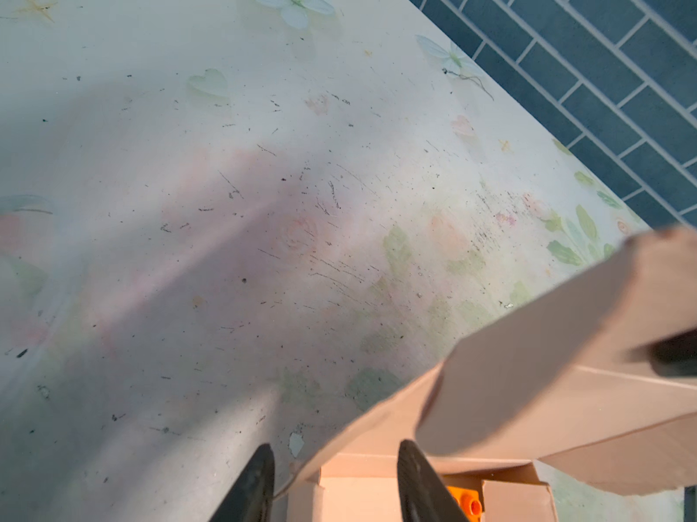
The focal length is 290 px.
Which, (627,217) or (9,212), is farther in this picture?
(627,217)

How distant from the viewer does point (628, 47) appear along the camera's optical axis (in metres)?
0.448

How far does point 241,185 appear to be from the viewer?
0.240 metres

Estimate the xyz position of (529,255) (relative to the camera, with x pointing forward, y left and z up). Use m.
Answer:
(0.336, -0.199, 0.004)

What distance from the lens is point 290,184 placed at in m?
0.258

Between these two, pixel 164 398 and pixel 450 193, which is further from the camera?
pixel 450 193

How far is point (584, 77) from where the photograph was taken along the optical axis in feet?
1.598

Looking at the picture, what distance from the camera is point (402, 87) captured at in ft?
1.276

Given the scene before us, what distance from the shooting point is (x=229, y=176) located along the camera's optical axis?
0.239m

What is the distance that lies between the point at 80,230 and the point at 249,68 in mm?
213

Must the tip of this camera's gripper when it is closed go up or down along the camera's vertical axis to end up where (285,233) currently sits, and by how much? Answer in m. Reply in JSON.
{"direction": "up", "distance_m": 0.078}

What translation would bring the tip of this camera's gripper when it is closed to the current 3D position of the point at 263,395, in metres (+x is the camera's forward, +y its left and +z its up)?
(0.088, 0.049, -0.022)

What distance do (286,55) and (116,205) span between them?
9.35 inches

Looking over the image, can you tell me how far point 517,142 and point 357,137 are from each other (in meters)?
0.257

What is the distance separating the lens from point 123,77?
245mm

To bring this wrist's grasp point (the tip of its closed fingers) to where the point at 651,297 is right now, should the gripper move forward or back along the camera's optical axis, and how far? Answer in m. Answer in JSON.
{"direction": "back", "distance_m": 0.039}

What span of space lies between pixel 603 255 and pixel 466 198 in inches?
8.23

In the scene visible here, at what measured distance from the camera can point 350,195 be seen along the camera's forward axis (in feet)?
0.911

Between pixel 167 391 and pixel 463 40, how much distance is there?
655mm

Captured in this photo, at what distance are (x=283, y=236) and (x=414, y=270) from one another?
120 millimetres

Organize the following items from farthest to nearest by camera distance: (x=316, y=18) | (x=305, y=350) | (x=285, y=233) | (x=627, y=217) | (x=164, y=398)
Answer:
(x=627, y=217), (x=316, y=18), (x=285, y=233), (x=305, y=350), (x=164, y=398)

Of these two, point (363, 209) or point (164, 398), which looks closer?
point (164, 398)

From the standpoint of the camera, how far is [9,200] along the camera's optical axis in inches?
6.90

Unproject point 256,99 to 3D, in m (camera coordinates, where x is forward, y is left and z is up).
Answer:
(0.288, 0.089, 0.142)

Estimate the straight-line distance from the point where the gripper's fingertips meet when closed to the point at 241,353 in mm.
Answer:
115

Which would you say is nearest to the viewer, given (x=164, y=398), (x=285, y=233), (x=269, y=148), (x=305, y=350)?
(x=164, y=398)

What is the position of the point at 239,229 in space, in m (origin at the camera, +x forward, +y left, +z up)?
(0.222, 0.084, 0.021)
